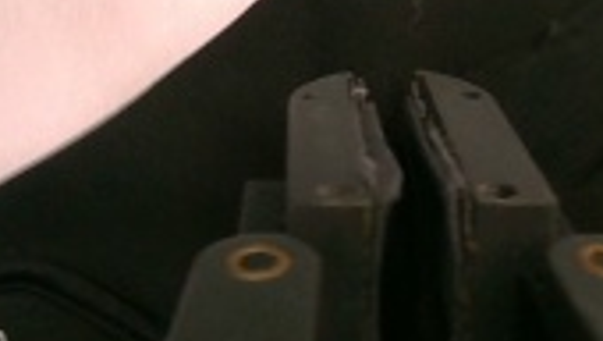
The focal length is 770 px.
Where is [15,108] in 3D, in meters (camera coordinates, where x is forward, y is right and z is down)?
(0.157, -0.058, -0.013)

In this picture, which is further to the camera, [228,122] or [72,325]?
[228,122]

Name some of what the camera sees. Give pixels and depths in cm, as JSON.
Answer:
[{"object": "black glove", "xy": [196, 154], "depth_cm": 13.5}]

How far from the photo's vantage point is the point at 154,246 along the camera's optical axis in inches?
4.91

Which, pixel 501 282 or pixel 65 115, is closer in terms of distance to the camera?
pixel 501 282

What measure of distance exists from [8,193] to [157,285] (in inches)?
1.28

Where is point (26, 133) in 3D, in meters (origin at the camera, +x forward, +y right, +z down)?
(0.155, -0.055, -0.008)

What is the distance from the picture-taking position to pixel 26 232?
0.13 m

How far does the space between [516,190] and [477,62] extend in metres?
0.07

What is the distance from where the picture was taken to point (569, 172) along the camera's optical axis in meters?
0.13

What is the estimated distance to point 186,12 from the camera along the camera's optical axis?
16.6 cm

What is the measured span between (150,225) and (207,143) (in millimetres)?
18

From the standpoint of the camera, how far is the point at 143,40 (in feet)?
0.54

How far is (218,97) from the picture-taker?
5.53 inches

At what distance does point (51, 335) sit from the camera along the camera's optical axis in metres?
0.11

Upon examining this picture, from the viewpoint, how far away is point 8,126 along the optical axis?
0.16m
